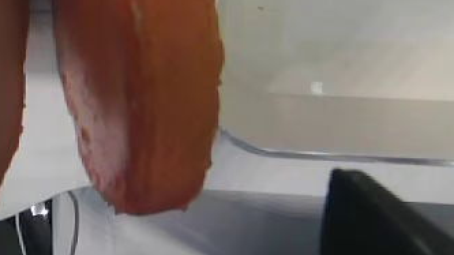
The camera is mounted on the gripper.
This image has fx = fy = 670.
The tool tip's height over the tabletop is 108 millimetres.
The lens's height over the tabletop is 204 millimetres.
